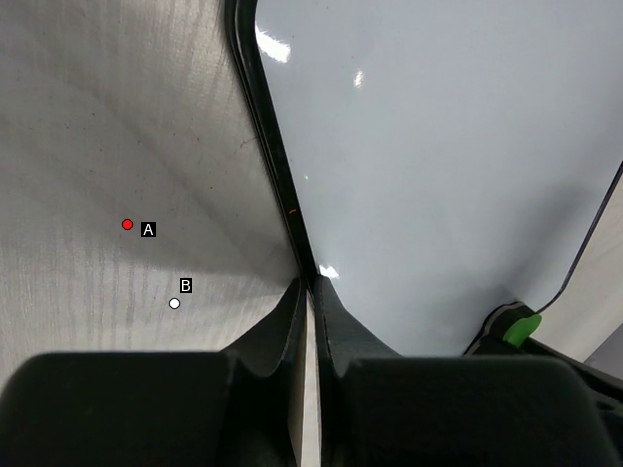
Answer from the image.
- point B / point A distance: 3.4 cm
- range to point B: 12.3 cm
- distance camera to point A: 10.0 cm
